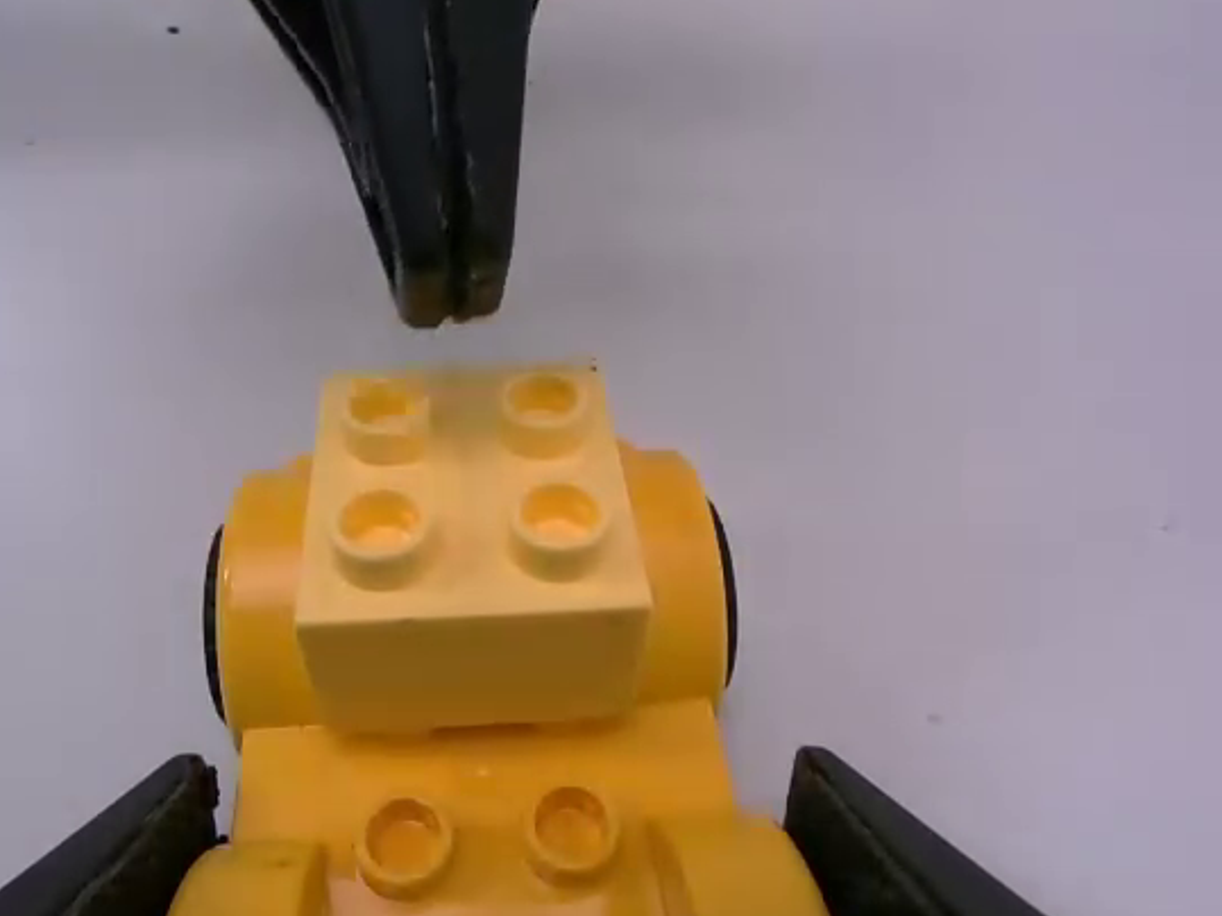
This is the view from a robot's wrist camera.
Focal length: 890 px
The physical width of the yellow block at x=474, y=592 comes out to 3.1 centimetres.
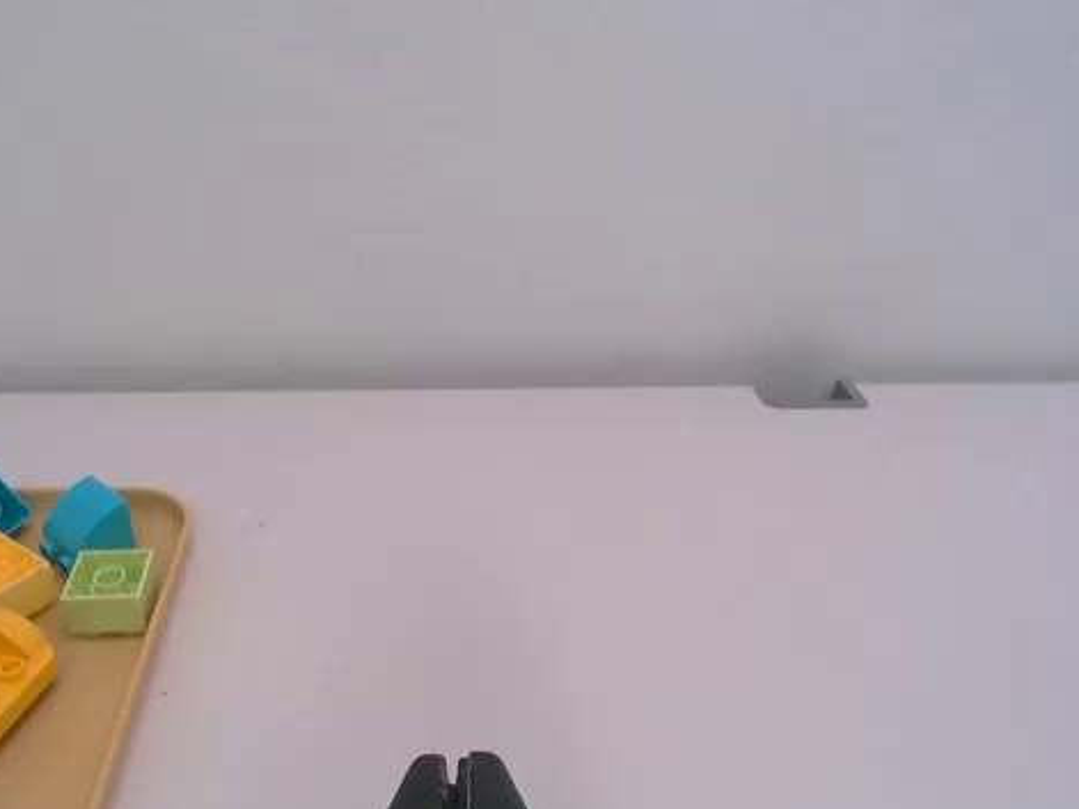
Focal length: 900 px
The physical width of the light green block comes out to 3.8 centimetres.
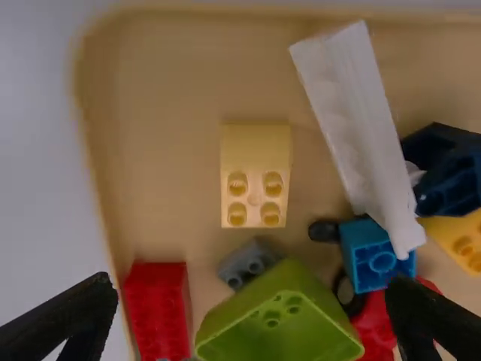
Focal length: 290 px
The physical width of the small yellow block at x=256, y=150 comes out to 3.2 centimetres.
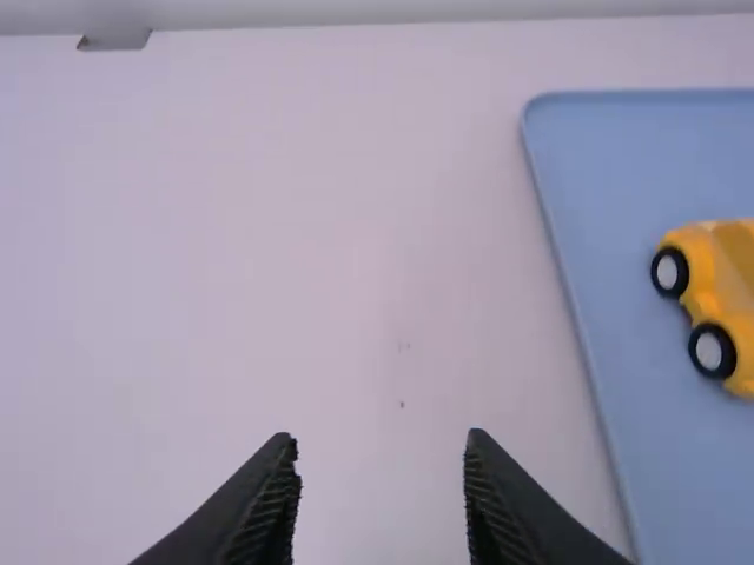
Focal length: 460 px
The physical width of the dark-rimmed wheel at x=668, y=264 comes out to 2.2 centimetres.
